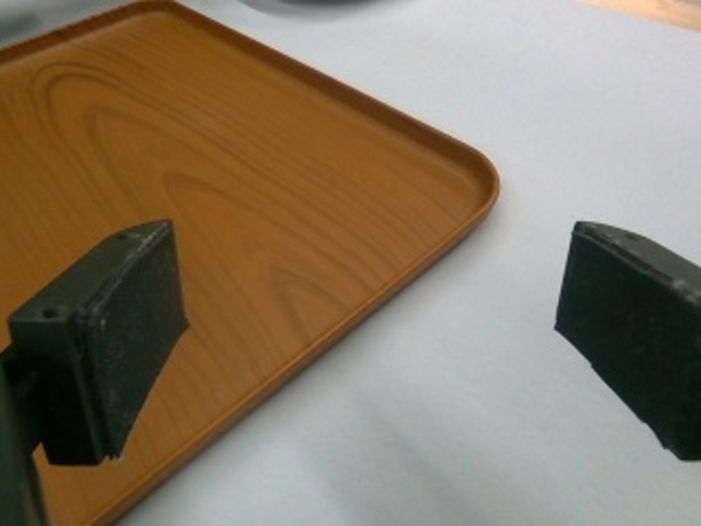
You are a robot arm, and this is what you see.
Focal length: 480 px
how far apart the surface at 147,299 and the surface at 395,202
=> ~16.6 centimetres
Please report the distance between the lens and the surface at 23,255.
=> ~23.2 centimetres
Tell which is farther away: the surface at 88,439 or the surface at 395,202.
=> the surface at 395,202
